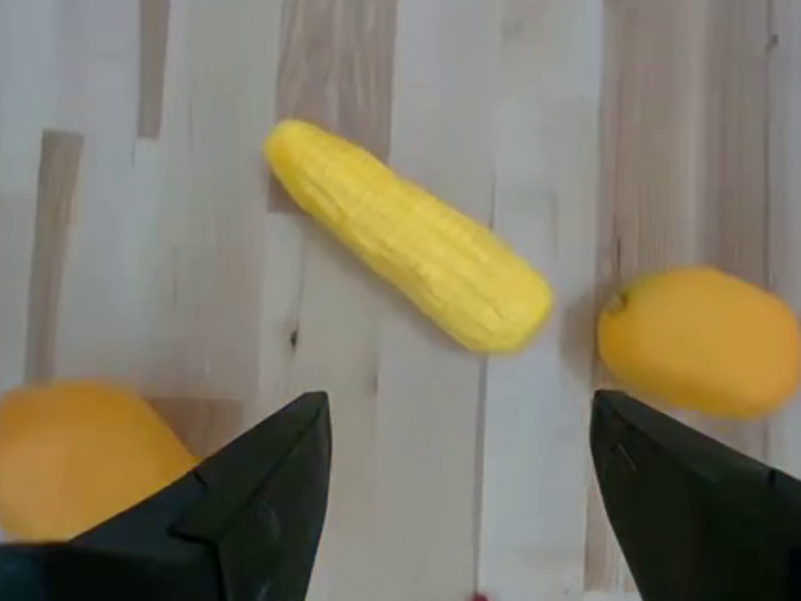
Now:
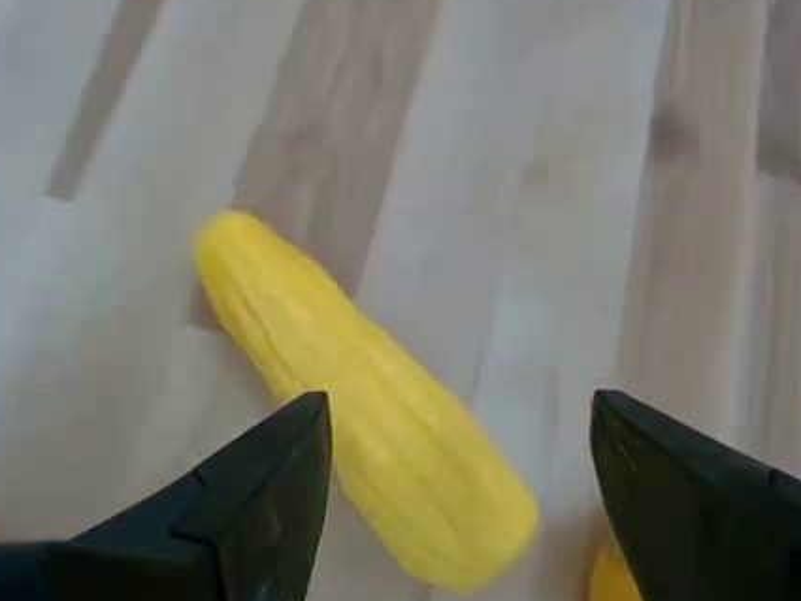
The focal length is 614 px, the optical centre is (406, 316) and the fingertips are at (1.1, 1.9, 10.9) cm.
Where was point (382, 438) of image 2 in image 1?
[435, 261]
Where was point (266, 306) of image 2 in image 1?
[336, 189]
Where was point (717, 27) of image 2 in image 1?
out of view
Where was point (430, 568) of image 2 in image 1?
[483, 343]
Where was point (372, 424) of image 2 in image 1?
[426, 253]
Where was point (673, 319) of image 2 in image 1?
[640, 126]
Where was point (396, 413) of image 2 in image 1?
[441, 242]
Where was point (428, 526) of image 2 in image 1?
[479, 314]
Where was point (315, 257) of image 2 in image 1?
[352, 139]
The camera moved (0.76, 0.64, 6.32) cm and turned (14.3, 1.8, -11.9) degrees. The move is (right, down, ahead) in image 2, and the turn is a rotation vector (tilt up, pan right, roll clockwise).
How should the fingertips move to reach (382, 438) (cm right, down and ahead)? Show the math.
In image 1: (435, 261)
Lens distortion: small
Corrected for the turn = (435, 261) rotated by (-14.3, -1.8, 11.9) degrees = (411, 419)
Parallax in x = 411 - 382 = 29 px
Pixels from centre = 411 - 406 = 5 px
Depth = (focal length × move right - pixels from centre × move ahead) / parallax = (614 × 0.76 - 5 × 6.32) / 29 = (466.64 - 31.6) / 29 = 435.04 / 29 = 15.0 cm
Right of the camera = (x - centre x) × depth / focal length = (382 - 406) × 15.0 / 614 = -0.6 cm
Down from the camera = (y - centre y) × depth / focal length = (438 - 316) × 15.0 / 614 = 3.0 cm
From the fingertips = (right, down, depth) - fingertips = (-0.6, 3.0, 15.0) - (1.1, 1.9, 10.9) = (-1.7, 1.1, 4.1) cm
Between the fingers? no
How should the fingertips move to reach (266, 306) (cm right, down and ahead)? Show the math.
In image 1: (336, 189)
Lens distortion: small
Corrected for the turn = (336, 189) rotated by (-14.3, -1.8, 11.9) degrees = (330, 329)
Parallax in x = 330 - 266 = 64 px
Pixels from centre = 330 - 406 = -76 px
Depth = (focal length × move right - pixels from centre × move ahead) / parallax = (614 × 0.76 - (-76) × 6.32) / 64 = (466.64 - (-480.32)) / 64 = 946.96 / 64 = 14.8 cm
Right of the camera = (x - centre x) × depth / focal length = (266 - 406) × 14.8 / 614 = -3.4 cm
Down from the camera = (y - centre y) × depth / focal length = (306 - 316) × 14.8 / 614 = -0.2 cm
From the fingertips = (right, down, depth) - fingertips = (-3.4, -0.2, 14.8) - (1.1, 1.9, 10.9) = (-4.5, -2.1, 3.9) cm
Between the fingers? no
